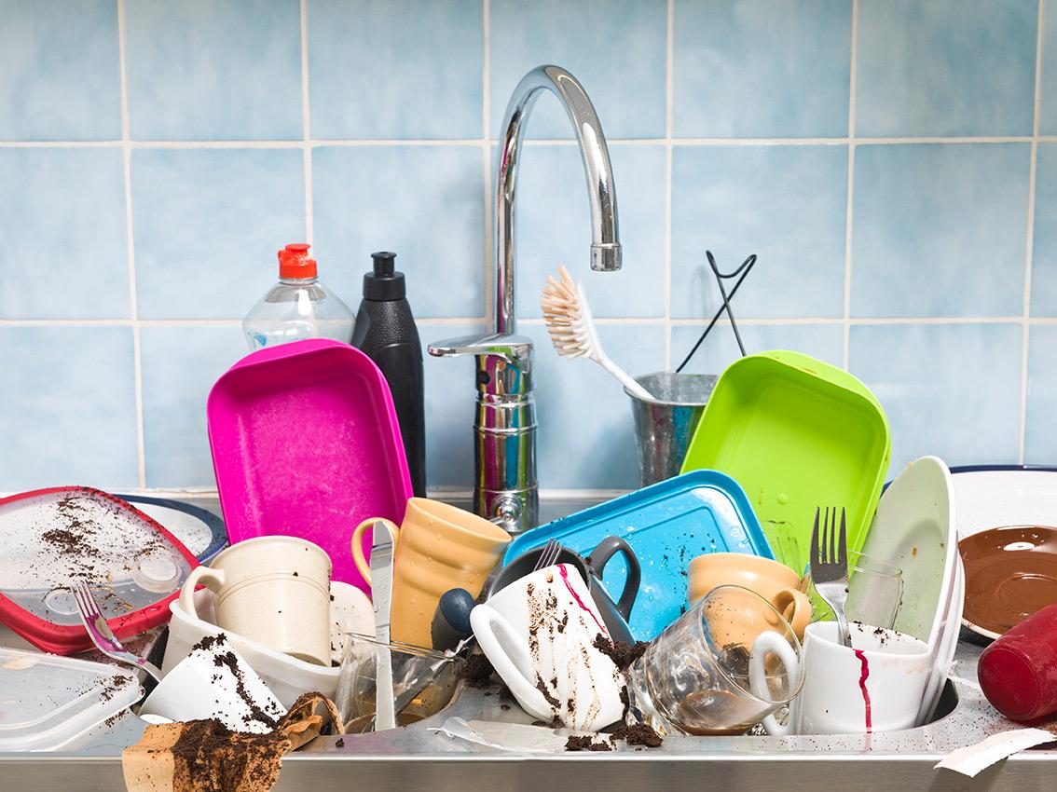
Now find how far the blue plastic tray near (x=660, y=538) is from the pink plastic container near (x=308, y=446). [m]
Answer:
Best guess: 0.30 metres.
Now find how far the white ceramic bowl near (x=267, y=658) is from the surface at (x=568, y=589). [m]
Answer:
Best guess: 0.20 metres.
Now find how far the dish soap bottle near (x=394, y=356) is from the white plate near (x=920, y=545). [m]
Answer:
Best guess: 0.44 metres.
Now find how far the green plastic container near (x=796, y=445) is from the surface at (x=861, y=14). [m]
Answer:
Best guess: 0.38 metres.
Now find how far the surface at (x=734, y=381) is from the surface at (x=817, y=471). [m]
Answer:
Best guess: 0.10 metres.
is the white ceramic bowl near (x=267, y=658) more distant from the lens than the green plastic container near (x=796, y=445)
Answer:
No
